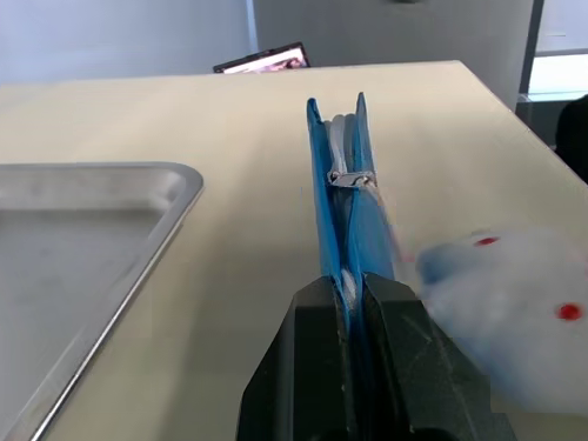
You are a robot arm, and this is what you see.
Give me the depth of pixel (94, 421). (Unit: inches)

6.5 in

In this image, which is closer: pixel (89, 411) or pixel (233, 154)?

pixel (89, 411)

So how far away from us is pixel (516, 367) in this picture (inches)?

5.3 in

Which one's further back, pixel (428, 352) or pixel (235, 232)?

pixel (235, 232)

